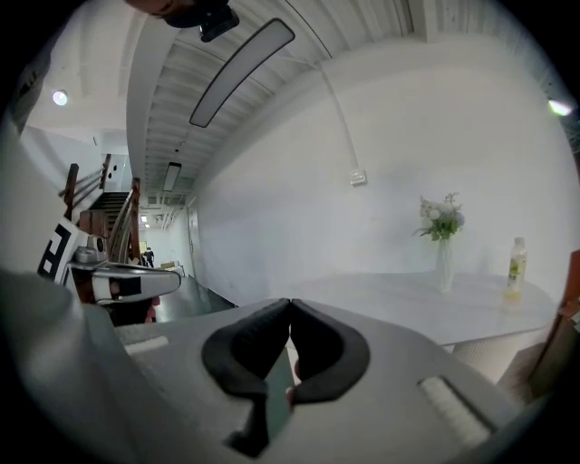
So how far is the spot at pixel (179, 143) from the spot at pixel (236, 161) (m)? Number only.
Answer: 1.122
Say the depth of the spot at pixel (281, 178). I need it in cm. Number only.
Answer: 111.1
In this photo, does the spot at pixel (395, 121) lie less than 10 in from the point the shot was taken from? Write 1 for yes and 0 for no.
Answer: 0
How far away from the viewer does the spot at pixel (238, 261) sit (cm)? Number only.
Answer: 162.2
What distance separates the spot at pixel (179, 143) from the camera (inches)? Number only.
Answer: 60.2
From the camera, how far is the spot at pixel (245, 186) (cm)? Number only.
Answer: 143.8
